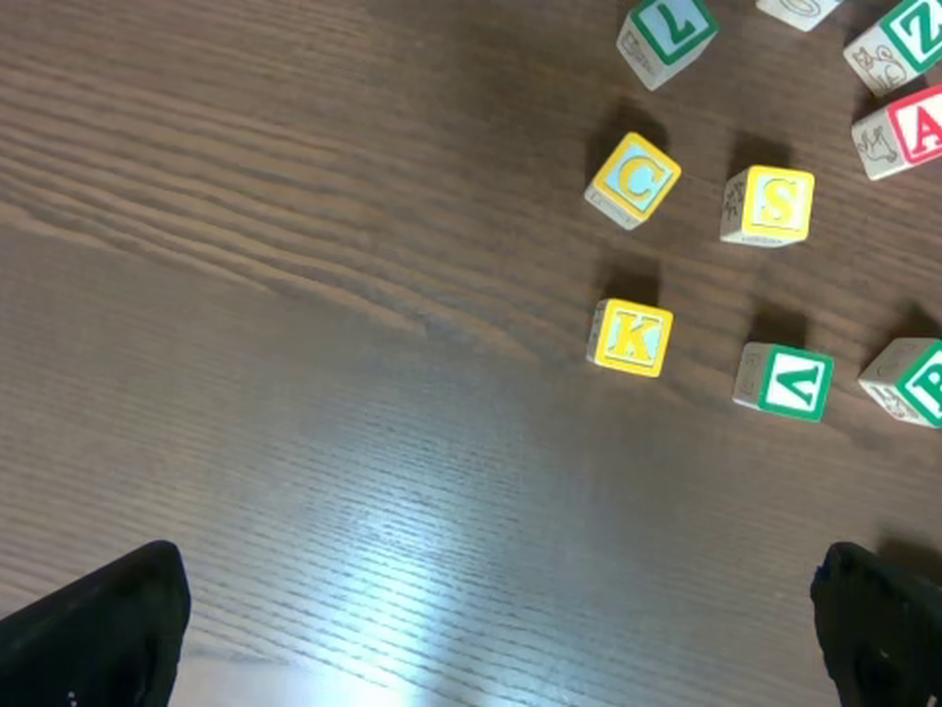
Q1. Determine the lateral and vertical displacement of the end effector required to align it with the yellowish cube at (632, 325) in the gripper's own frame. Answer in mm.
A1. 61 mm right; 41 mm down

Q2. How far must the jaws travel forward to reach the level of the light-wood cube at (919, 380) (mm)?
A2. 182 mm

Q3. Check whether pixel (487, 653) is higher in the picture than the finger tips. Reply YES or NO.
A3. NO

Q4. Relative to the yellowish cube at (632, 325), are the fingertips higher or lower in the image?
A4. Lower

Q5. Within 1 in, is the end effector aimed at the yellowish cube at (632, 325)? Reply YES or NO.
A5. NO

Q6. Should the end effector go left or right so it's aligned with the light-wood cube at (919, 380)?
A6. Right

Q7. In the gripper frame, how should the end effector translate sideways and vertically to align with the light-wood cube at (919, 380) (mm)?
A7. 192 mm right; 64 mm down

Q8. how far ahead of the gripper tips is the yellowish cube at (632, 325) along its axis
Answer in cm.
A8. 19.1 cm

